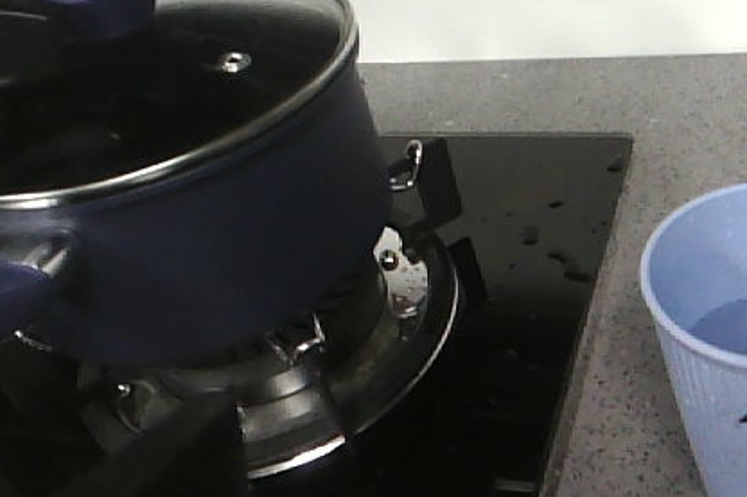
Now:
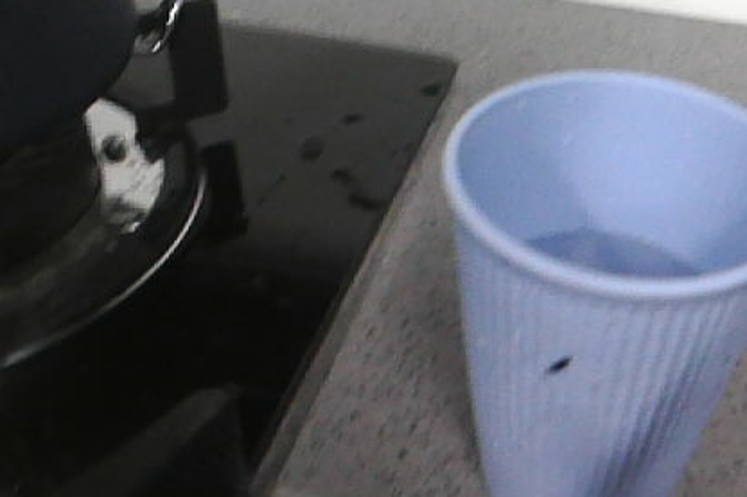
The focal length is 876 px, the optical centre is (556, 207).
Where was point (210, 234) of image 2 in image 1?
[470, 318]
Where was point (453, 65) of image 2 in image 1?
[629, 141]
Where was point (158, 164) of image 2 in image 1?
[421, 266]
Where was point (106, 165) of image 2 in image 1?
[386, 274]
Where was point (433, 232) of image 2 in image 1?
[636, 293]
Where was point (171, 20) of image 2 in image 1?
[417, 163]
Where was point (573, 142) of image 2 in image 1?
[736, 234]
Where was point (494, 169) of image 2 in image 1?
[679, 268]
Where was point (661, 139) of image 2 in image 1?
out of view
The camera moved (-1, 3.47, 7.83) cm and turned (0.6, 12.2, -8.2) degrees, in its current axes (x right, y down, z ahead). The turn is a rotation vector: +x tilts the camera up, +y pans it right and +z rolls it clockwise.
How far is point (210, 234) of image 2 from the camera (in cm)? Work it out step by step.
Match in image 1: (470, 318)
Lens distortion: small
Without the rotation = (470, 318) rotated by (-0.6, -12.2, 8.2) degrees = (258, 305)
Parallax in y = 305 - 234 = 71 px
Pixels from centre = 305 - 207 = 98 px
Depth = (focal length * move down - pixels from centre * move ahead) / parallax = (876 * 3.47 - 98 * 7.83) / 71 = (3039.72 - 767.34) / 71 = 2272.38 / 71 = 32.0 cm
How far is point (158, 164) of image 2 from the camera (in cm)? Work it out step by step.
Match in image 1: (421, 266)
Lens distortion: small
Without the rotation = (421, 266) rotated by (-0.6, -12.2, 8.2) degrees = (213, 244)
Parallax in y = 244 - 164 = 80 px
Pixels from centre = 244 - 207 = 37 px
Depth = (focal length * move down - pixels from centre * move ahead) / parallax = (876 * 3.47 - 37 * 7.83) / 80 = (3039.72 - 289.71) / 80 = 2750.01 / 80 = 34.4 cm
